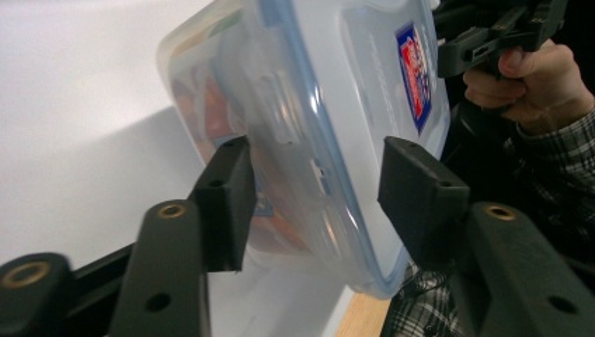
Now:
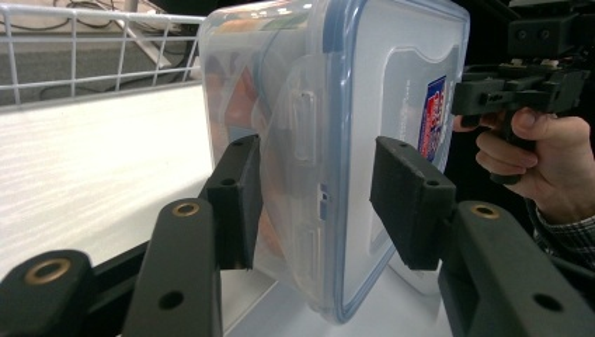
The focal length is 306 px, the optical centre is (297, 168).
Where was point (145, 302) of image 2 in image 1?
on the gripper
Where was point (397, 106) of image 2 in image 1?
moved
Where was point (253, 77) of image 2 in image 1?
moved
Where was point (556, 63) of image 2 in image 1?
out of view
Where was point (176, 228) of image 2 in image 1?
on the gripper
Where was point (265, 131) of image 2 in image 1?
moved
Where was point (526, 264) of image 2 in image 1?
on the gripper
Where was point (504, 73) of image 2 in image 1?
moved
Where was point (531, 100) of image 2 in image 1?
moved
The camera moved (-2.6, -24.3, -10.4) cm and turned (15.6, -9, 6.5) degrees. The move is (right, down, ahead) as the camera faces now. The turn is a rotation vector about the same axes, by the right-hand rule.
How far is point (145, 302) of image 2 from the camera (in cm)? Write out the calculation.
In image 1: it moves with the camera, so can't triangulate
Depth by eye: about 5.3 cm
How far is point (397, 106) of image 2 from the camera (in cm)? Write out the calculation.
In image 1: it moved, so can't triangulate
Depth by eye: about 17.3 cm
